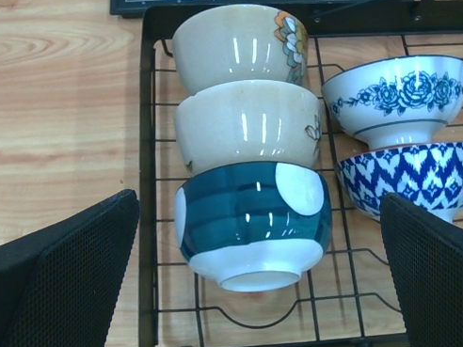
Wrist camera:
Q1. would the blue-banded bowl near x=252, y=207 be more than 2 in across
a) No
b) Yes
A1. b) Yes

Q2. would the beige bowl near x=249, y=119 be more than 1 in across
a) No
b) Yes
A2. b) Yes

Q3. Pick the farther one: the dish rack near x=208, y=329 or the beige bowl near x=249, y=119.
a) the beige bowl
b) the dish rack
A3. b) the dish rack

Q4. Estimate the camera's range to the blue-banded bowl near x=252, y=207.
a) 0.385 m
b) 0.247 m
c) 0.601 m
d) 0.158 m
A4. b) 0.247 m

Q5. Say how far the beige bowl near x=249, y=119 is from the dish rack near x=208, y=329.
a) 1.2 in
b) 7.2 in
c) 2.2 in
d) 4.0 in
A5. b) 7.2 in

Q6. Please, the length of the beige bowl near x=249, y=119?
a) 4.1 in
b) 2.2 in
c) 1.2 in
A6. a) 4.1 in

